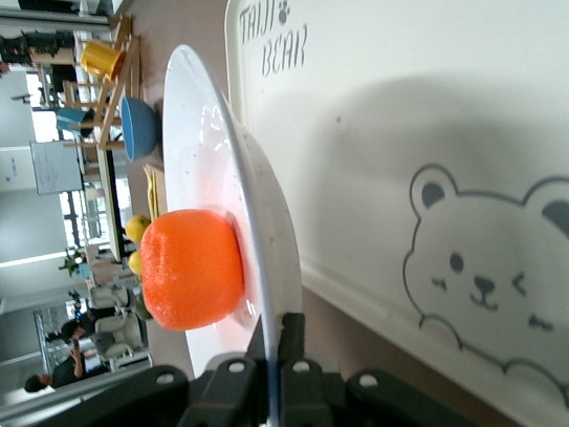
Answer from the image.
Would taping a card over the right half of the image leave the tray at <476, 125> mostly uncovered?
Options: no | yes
no
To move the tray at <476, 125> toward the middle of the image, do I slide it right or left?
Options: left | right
left
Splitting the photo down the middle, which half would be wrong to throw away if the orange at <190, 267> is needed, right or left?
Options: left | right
left
